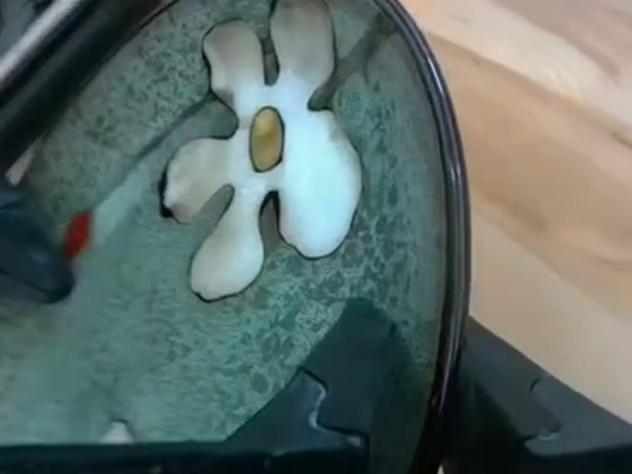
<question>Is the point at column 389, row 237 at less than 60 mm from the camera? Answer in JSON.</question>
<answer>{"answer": false}</answer>
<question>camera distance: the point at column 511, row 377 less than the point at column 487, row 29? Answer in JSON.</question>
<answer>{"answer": true}</answer>
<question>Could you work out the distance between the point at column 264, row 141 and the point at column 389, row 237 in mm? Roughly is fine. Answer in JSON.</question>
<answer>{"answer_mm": 61}</answer>
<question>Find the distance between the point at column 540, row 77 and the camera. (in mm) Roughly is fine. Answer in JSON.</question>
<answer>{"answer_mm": 155}</answer>
